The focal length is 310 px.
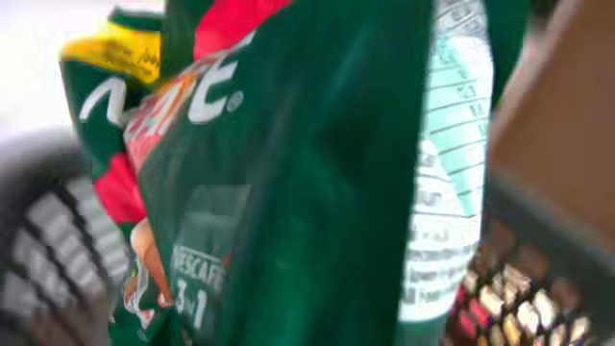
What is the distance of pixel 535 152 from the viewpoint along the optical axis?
2.704ft

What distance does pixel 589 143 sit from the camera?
733 mm

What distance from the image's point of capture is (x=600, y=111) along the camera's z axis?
71.2 centimetres

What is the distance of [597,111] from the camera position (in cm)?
71.5

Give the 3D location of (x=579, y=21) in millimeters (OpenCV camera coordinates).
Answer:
(647, -363, 737)

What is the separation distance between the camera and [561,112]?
77.0 centimetres

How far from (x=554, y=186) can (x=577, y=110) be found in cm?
19.6

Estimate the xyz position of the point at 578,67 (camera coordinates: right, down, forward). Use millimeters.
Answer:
(646, -253, 737)

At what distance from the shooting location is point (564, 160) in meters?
0.777

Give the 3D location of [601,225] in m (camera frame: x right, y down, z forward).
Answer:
(0.689, 0.122, 0.727)

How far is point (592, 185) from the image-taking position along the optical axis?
2.420ft

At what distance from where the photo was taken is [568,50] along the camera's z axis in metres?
0.752

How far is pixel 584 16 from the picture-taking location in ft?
2.398
